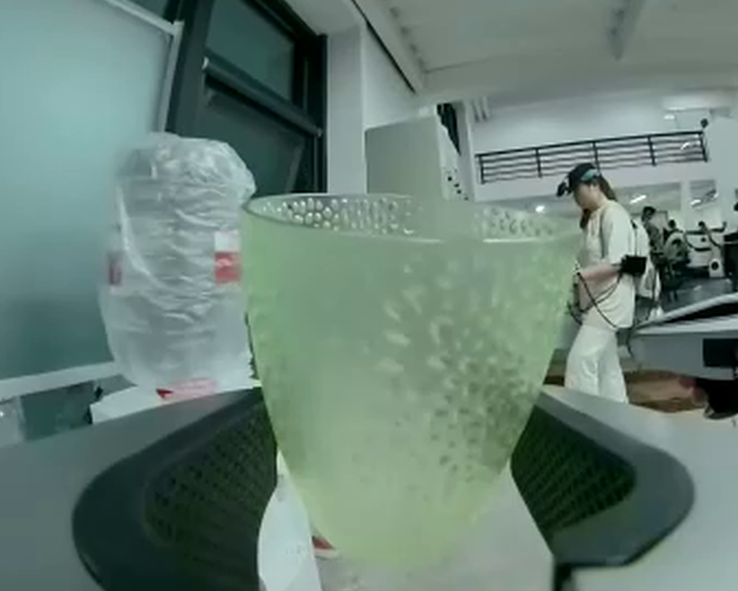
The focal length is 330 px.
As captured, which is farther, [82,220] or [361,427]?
[82,220]

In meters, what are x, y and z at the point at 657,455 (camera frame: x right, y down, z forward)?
(0.051, 0.032, 0.047)

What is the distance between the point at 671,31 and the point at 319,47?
115.86 inches

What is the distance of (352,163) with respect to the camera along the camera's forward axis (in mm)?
1745

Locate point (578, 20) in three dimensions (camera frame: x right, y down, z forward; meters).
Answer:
(1.665, -2.083, 1.733)

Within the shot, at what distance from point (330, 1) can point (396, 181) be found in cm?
118.0

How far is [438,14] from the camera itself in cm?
186.2

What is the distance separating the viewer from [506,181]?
6413mm

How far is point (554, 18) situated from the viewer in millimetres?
1763

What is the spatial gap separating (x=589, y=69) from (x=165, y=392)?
3.421 meters

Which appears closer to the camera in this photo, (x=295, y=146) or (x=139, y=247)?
(x=139, y=247)

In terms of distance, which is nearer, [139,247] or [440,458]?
[440,458]

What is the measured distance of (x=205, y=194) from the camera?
1.737 feet

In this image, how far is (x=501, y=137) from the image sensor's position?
6367 millimetres

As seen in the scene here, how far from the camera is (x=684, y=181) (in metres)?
4.732

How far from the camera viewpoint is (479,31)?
2.027 meters

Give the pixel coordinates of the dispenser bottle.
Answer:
(179, 262)

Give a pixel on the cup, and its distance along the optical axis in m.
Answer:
(403, 372), 0.058 m

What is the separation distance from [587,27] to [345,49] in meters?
2.043
